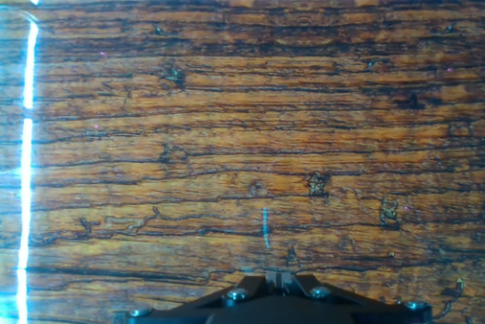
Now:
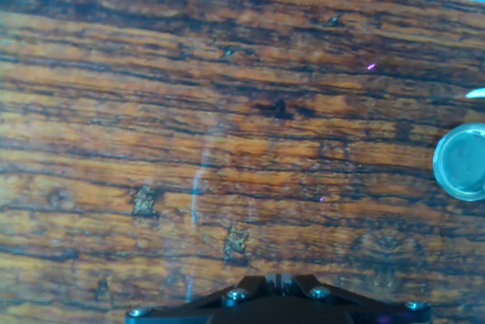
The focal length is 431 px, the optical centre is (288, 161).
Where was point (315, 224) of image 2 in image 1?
[451, 191]
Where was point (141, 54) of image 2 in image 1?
[307, 74]
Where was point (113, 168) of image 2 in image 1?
[293, 161]
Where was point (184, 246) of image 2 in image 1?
[349, 217]
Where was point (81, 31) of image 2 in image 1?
[265, 63]
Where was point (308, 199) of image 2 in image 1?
[443, 171]
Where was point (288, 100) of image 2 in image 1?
[419, 94]
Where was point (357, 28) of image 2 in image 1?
[468, 31]
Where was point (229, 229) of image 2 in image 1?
[382, 200]
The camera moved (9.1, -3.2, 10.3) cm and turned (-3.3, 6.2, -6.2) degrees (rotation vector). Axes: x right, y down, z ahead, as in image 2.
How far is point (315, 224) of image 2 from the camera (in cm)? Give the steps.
Same point in image 1: (451, 191)
Lens distortion: small
With the camera's turn undone = (451, 191) rotated by (3.3, -6.2, 6.2) degrees = (397, 180)
Shift in x = 397 - 315 = 82 px
Pixels from centre = 397 - 288 = 109 px
Depth = (focal length * move right - pixels from centre * move ahead) / shift = (431 * 9.1 - 109 * 10.3) / 82 = (3922.1 - 1122.7) / 82 = 2799.4 / 82 = 34.1 cm
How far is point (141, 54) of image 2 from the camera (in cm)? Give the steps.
Same point in image 1: (307, 74)
Lens distortion: small
With the camera's turn undone = (307, 74) rotated by (3.3, -6.2, 6.2) degrees = (271, 48)
Shift in x = 271 - 141 = 130 px
Pixels from centre = 271 - 288 = -17 px
Depth = (focal length * move right - pixels from centre * move ahead) / shift = (431 * 9.1 - (-17) * 10.3) / 130 = (3922.1 - (-175.1)) / 130 = 4097.2 / 130 = 31.5 cm
